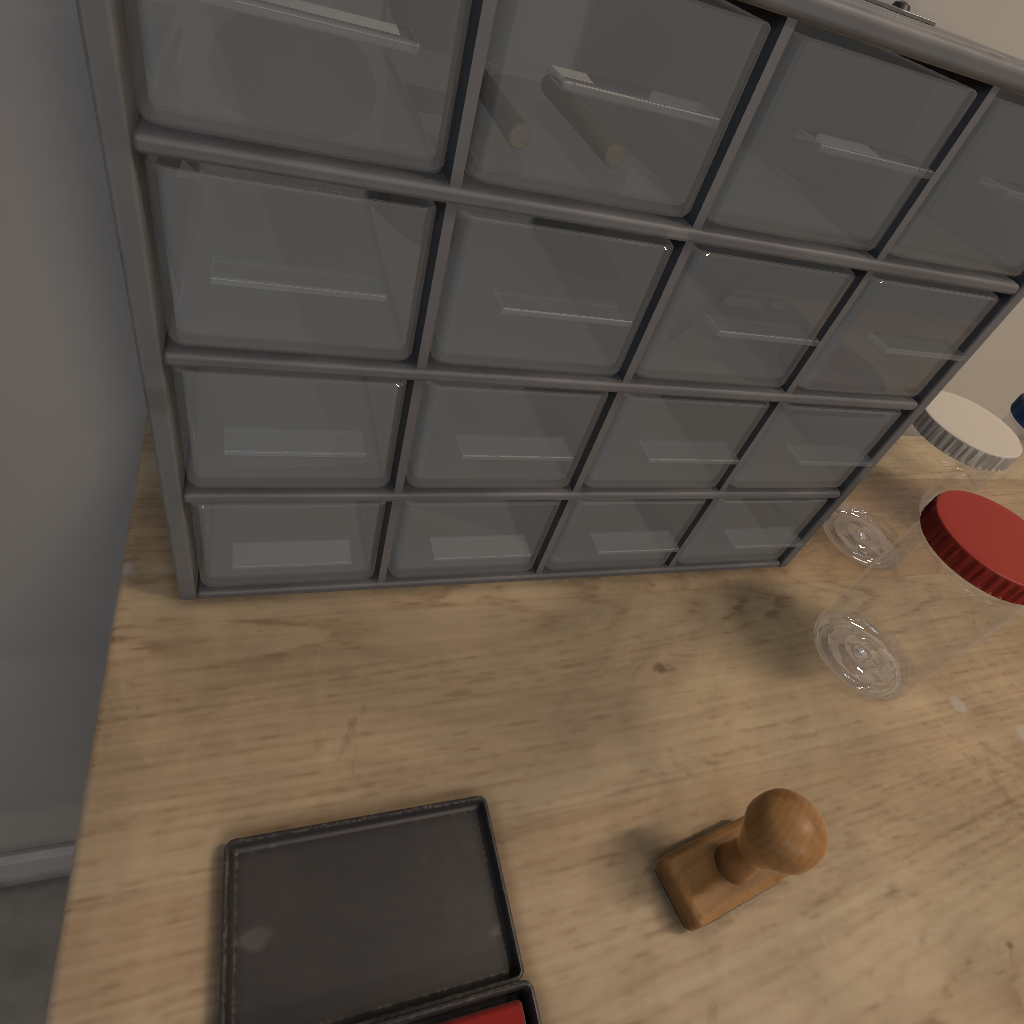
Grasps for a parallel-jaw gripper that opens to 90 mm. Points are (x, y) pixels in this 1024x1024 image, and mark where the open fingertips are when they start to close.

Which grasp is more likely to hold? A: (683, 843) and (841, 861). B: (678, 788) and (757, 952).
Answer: A

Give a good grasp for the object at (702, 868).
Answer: [[721, 785], [801, 913]]

